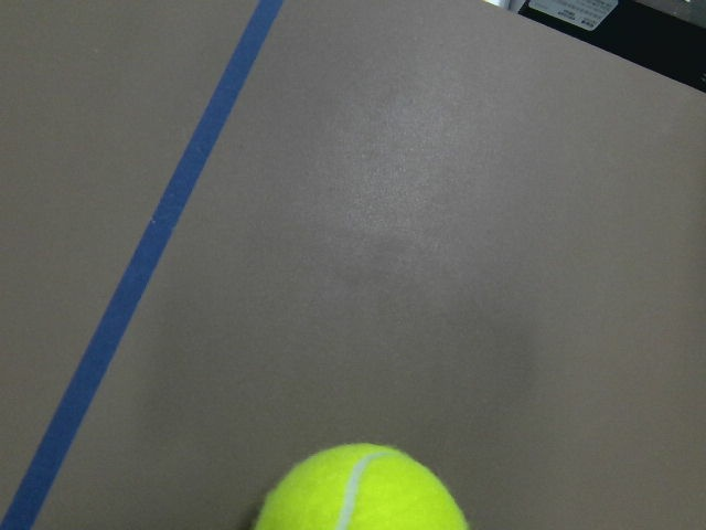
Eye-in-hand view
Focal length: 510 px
> What distance is the spot at pixel <317, 87> from the camera at?
A: 18.4 in
B: 2.4 in
C: 4.7 in
D: 9.3 in
D: 9.3 in
> What distance is the spot at pixel <323, 144> from the camera at?
A: 9.0 in
B: 4.6 in
A: 9.0 in
> What distance is the spot at pixel <534, 228> from the camera at?
A: 9.3 in
B: 5.8 in
A: 9.3 in
> What distance is the spot at pixel <351, 489> from the camera at?
A: 0.6 in
B: 1.3 in
C: 2.7 in
D: 5.7 in
D: 5.7 in
> What distance is the spot at pixel <130, 67> from the camera at?
A: 8.8 in
B: 15.1 in
A: 8.8 in
